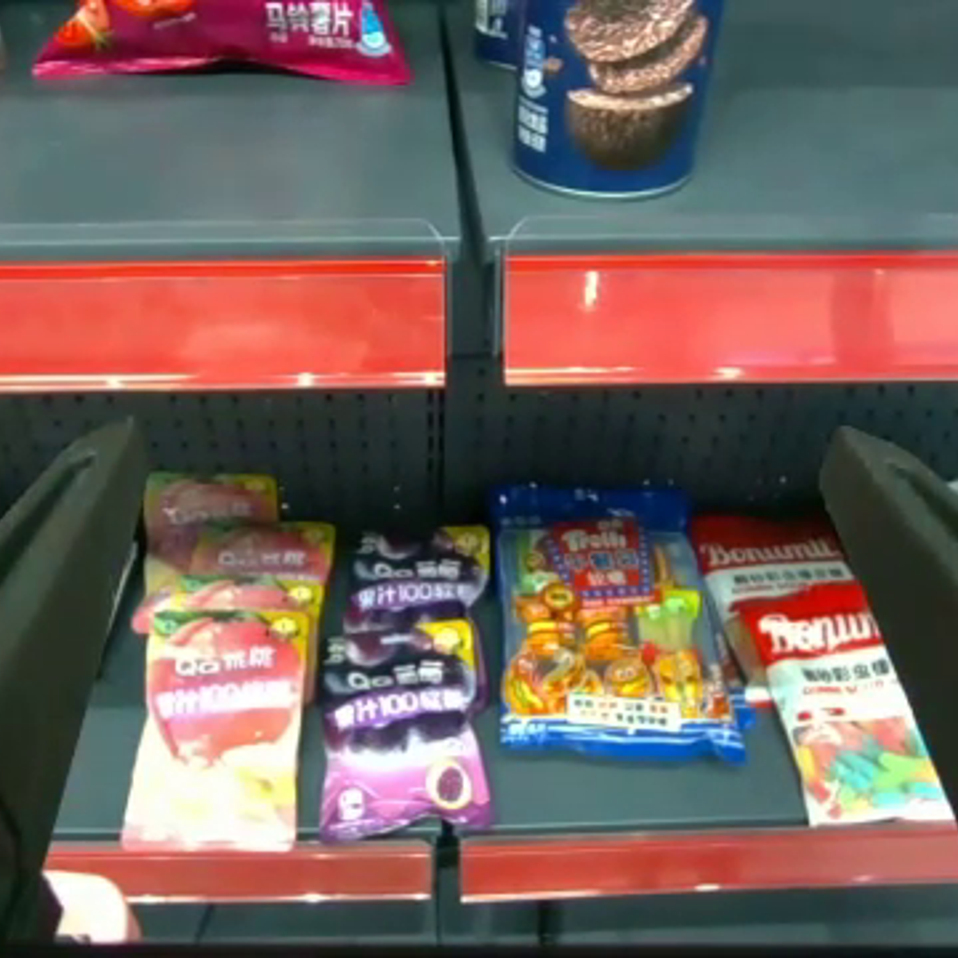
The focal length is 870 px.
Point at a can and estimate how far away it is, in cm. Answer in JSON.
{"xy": [613, 91], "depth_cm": 27.2}
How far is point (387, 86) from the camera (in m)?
0.380
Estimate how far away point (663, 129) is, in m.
0.281
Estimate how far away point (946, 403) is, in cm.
70.1
